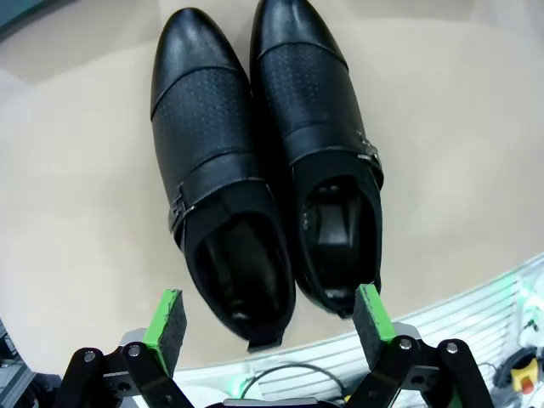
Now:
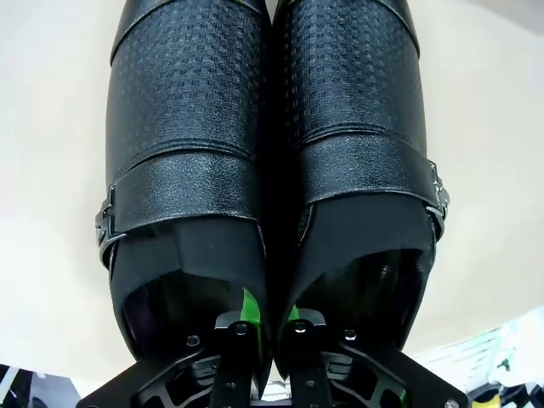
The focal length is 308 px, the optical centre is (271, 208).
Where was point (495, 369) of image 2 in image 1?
[523, 330]
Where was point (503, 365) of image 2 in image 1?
[530, 325]
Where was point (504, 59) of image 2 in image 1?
[433, 52]
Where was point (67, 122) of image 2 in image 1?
[122, 164]
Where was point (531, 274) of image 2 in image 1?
[516, 225]
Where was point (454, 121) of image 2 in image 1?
[397, 112]
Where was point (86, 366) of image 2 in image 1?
hidden
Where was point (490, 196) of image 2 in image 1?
[447, 163]
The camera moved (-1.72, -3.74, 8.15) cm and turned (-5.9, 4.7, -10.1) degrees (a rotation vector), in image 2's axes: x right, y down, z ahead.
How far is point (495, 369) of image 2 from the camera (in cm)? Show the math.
Match in image 1: (523, 330)
Lens distortion: too large to triangulate
Depth ≈ 49.1 cm
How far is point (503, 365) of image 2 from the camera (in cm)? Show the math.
Match in image 1: (530, 325)
Lens distortion: too large to triangulate
Depth ≈ 48.1 cm
